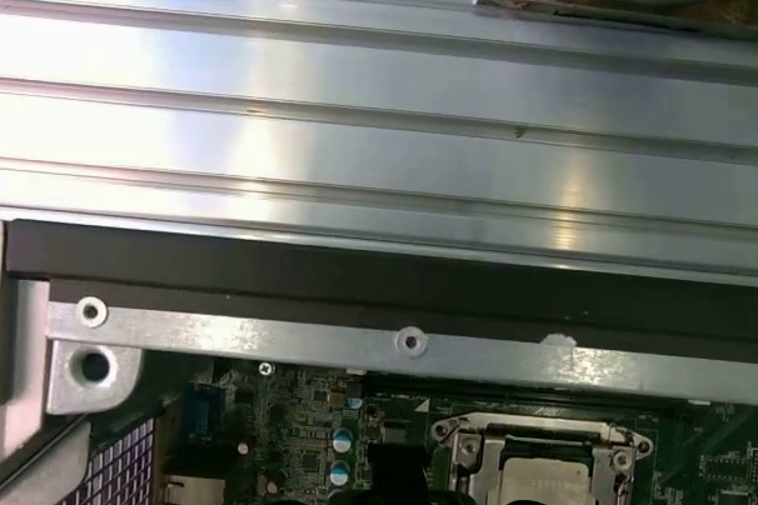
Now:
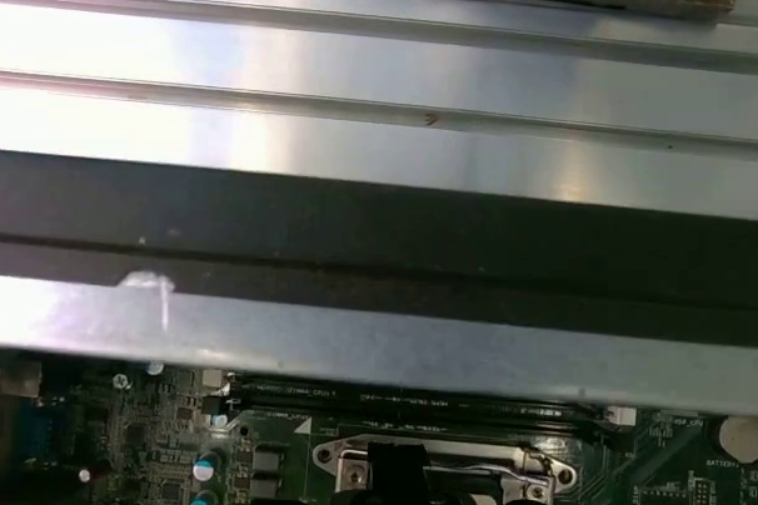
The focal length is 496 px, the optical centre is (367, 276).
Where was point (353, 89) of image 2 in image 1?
[452, 106]
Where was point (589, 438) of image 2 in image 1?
[666, 415]
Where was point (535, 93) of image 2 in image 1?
[615, 109]
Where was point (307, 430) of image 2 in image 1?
[425, 409]
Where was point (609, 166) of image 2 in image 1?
[679, 176]
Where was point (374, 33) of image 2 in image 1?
[471, 54]
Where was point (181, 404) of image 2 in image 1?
[317, 388]
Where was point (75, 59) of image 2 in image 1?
[201, 78]
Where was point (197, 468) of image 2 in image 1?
[336, 441]
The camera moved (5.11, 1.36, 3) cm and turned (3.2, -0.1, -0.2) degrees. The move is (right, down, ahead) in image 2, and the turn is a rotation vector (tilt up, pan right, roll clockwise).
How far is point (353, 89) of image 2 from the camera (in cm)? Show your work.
Match in image 1: (452, 106)
Lens distortion: small
Without the rotation = (452, 106) rotated by (-3.2, 0.1, 0.2) degrees = (452, 137)
Parallax in x = 452 - 353 = 99 px
Pixels from centre = 452 - 367 = 85 px
Depth = (focal length * move right - pixels from centre * move ahead) / parallax = (496 * 5.11 - 85 * 3) / 99 = (2534.56 - 255) / 99 = 2279.56 / 99 = 23.0 cm
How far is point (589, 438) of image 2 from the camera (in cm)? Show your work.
Match in image 1: (666, 415)
Lens distortion: small
Without the rotation = (666, 415) rotated by (-3.2, 0.1, 0.2) degrees = (672, 447)
Parallax in x = 672 - 589 = 83 px
Pixels from centre = 672 - 367 = 305 px
Depth = (focal length * move right - pixels from centre * move ahead) / parallax = (496 * 5.11 - 305 * 3) / 83 = (2534.56 - 915) / 83 = 1619.56 / 83 = 19.5 cm
